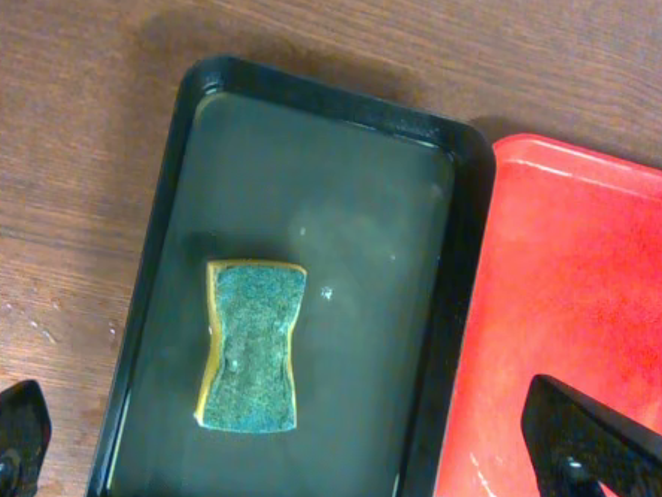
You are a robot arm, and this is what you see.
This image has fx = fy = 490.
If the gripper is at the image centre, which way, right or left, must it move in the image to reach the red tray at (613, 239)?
right
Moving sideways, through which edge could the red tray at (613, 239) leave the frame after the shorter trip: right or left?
right
